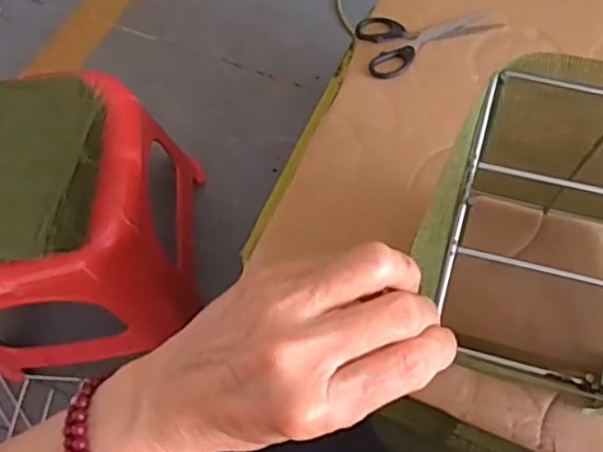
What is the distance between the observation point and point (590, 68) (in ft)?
0.954

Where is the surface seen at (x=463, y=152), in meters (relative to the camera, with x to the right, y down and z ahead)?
(0.078, -0.035, 0.301)

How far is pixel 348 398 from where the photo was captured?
23.7cm

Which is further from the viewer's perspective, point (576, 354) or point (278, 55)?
point (278, 55)

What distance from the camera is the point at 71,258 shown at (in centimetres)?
66.7

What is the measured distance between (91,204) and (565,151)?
474 mm

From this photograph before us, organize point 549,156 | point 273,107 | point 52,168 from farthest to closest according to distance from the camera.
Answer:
point 273,107 > point 52,168 > point 549,156

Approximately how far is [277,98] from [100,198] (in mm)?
449

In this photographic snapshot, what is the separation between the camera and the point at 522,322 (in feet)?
1.748

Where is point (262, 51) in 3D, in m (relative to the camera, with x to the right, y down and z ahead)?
(-0.066, -0.302, 1.095)

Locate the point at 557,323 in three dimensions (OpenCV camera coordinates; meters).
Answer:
(0.211, 0.080, 0.520)

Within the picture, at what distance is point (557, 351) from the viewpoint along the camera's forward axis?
1.692 feet

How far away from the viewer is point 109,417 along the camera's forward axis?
0.296 meters

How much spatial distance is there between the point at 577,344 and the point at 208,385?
1.170 feet

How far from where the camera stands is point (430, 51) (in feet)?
2.104

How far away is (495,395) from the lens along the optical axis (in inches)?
20.03

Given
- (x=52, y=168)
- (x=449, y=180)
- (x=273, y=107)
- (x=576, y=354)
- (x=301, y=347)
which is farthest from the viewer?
(x=273, y=107)

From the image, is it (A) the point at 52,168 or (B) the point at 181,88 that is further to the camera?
(B) the point at 181,88

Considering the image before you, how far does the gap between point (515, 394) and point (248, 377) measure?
330mm

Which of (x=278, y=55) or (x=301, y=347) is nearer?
(x=301, y=347)

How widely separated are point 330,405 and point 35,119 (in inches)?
21.95

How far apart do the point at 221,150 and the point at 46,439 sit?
2.408 ft

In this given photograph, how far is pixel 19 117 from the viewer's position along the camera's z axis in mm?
686
